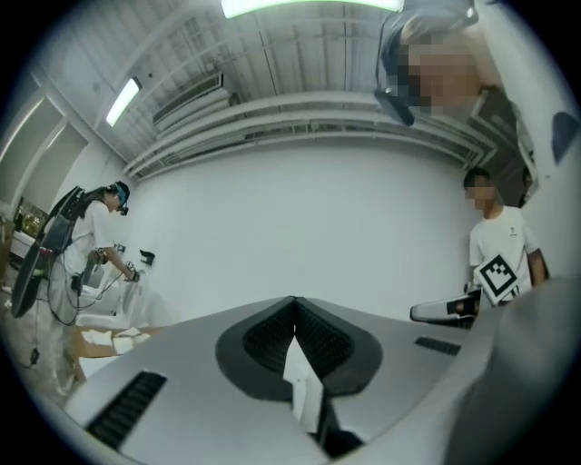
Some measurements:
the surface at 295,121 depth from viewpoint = 121.4 centimetres.
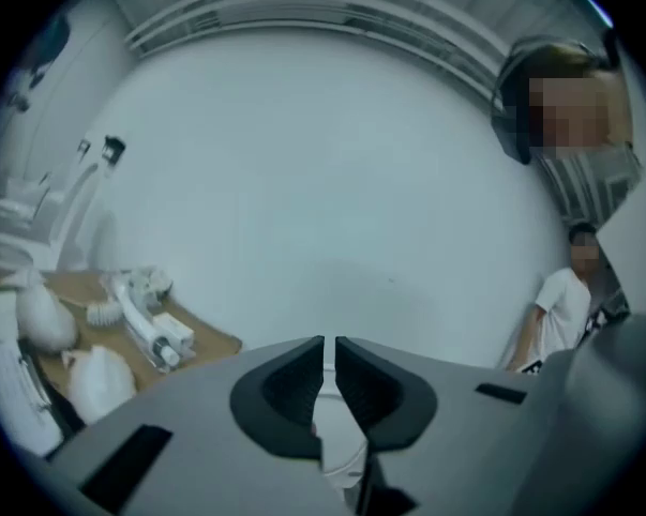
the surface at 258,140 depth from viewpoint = 52.9 centimetres.
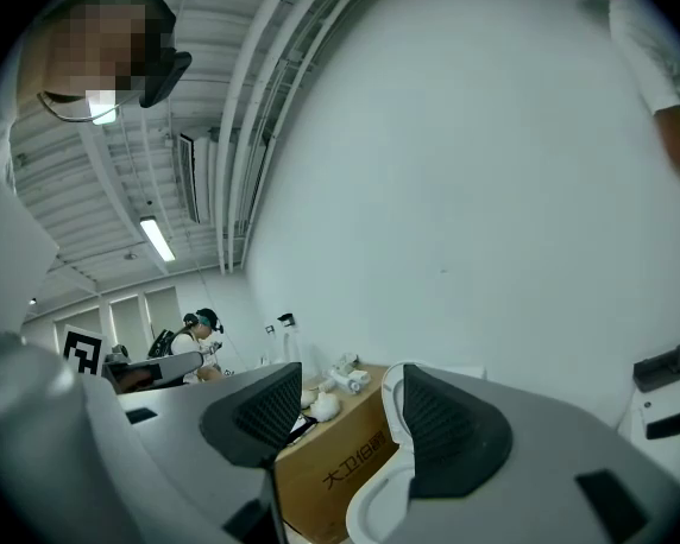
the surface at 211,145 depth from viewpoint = 120.1 centimetres.
